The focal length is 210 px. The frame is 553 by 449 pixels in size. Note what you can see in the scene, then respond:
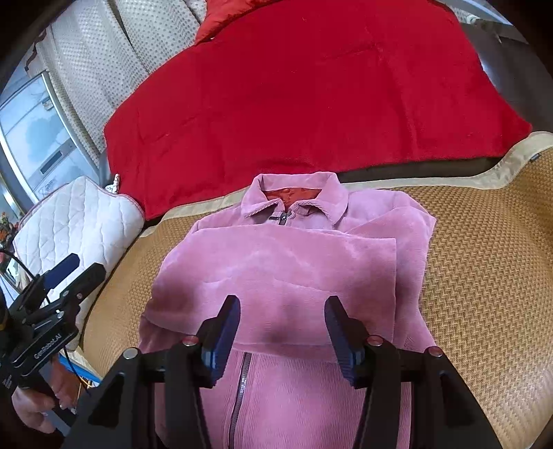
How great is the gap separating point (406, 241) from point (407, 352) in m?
0.161

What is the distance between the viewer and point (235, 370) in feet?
0.610

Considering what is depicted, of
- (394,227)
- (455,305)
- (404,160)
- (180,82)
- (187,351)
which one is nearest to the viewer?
(187,351)

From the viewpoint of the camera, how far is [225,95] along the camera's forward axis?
0.408m

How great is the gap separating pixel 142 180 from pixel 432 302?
2.551 ft

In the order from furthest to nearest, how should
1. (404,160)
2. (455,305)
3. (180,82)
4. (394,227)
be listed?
(180,82), (404,160), (394,227), (455,305)

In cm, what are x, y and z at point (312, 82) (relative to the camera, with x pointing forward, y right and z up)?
(33.3, 6.7, 31.9)

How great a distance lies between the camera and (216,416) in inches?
6.15

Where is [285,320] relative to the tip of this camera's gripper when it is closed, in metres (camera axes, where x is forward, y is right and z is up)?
(0.062, 0.005, -0.037)

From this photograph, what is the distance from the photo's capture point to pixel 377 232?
0.230 m

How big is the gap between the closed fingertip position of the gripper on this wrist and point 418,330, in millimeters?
125

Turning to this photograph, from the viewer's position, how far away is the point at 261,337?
18.9 centimetres

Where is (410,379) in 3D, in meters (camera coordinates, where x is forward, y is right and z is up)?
(0.061, 0.053, -0.056)

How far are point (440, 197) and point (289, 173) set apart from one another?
285 mm

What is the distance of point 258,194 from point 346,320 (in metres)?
0.297

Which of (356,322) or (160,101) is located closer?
(356,322)

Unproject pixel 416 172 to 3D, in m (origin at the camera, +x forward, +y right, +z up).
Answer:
(0.313, 0.250, 0.127)

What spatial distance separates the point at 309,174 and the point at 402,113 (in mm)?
218

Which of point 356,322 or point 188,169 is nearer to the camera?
point 356,322

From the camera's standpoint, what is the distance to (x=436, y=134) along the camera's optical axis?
270 millimetres

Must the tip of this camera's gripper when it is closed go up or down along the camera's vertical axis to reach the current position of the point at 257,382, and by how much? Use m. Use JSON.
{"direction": "down", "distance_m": 0.099}

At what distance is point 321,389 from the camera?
0.154 m

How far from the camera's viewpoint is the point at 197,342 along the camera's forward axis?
75 mm

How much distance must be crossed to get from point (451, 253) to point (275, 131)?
0.380m

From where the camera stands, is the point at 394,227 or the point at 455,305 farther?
the point at 394,227

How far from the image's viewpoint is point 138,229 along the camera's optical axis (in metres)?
0.548

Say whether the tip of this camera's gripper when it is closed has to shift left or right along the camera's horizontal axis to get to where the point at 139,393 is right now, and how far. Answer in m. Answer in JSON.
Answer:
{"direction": "left", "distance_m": 0.049}
